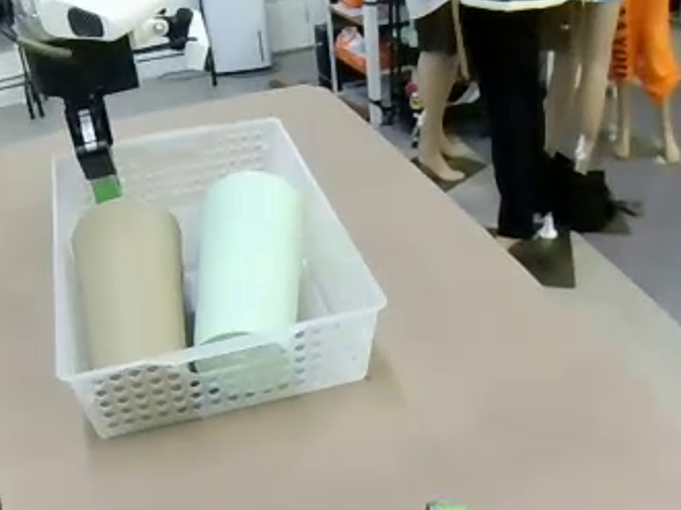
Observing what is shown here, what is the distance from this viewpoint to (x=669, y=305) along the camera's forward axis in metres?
1.998

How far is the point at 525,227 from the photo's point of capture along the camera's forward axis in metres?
2.255

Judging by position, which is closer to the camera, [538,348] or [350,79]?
[538,348]

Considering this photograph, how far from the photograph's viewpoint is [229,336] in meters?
0.466

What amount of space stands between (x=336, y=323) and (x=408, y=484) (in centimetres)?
10.9

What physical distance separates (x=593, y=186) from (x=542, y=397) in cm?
206.2

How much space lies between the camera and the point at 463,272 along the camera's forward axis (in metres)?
0.633

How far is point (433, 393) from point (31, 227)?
19.02 inches

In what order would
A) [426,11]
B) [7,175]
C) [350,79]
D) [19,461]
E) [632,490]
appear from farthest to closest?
[350,79]
[426,11]
[7,175]
[19,461]
[632,490]

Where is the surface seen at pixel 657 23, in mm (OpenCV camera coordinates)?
(1188, -857, 2527)

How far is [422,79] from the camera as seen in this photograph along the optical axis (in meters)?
2.542

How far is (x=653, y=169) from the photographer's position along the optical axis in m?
2.739

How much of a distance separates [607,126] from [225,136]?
8.822 feet

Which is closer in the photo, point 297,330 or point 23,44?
point 297,330

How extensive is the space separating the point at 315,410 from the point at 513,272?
229 mm

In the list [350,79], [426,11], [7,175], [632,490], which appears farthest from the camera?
[350,79]

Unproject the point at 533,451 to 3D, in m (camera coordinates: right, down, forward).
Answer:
(0.124, 0.121, 0.451)

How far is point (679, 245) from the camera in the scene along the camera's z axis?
2.265 metres

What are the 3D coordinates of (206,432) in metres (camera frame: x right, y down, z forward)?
(-0.087, 0.117, 0.477)

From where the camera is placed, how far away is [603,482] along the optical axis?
42.4cm

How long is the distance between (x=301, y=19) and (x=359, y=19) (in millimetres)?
1117

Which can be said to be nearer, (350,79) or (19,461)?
(19,461)

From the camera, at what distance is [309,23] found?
4214 mm
